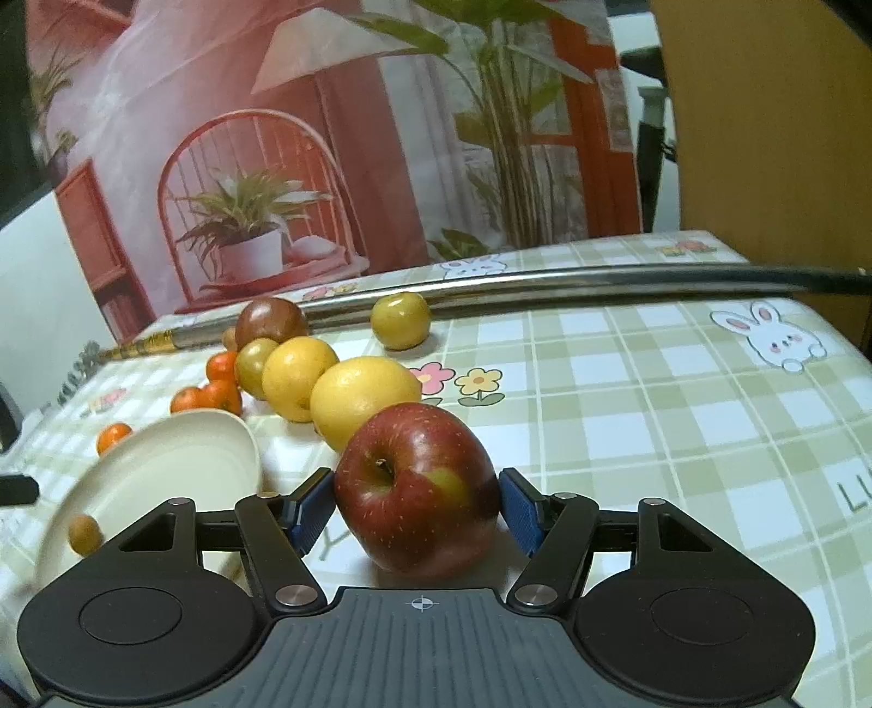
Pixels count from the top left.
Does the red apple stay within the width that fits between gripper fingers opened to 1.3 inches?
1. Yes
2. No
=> 2. No
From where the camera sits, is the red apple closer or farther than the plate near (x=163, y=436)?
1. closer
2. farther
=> 1. closer
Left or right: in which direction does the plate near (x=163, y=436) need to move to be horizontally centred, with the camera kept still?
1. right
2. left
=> 1. right
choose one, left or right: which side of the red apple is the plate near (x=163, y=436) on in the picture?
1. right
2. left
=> 2. left
